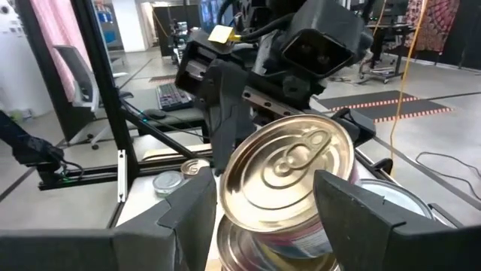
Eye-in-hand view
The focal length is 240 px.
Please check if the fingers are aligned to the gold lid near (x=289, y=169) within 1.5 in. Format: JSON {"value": true}
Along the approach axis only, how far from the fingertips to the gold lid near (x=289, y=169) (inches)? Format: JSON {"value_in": 1.5}
